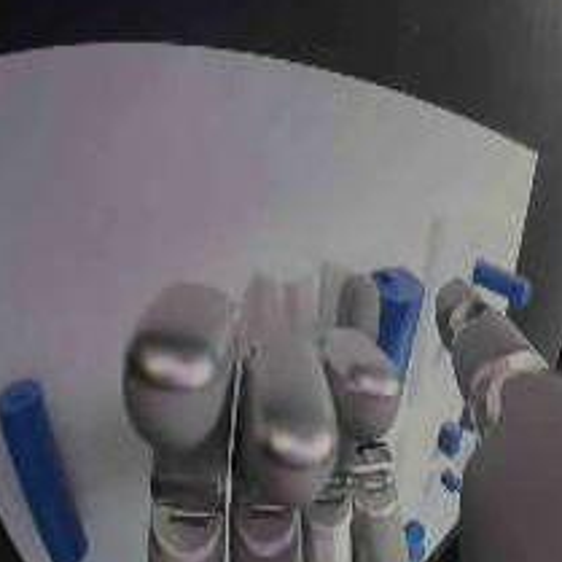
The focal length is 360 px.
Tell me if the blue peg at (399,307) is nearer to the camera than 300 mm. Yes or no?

yes

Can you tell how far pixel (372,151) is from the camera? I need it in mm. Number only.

163

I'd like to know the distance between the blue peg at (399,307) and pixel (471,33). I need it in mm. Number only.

147

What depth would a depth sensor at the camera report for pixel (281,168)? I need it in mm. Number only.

142

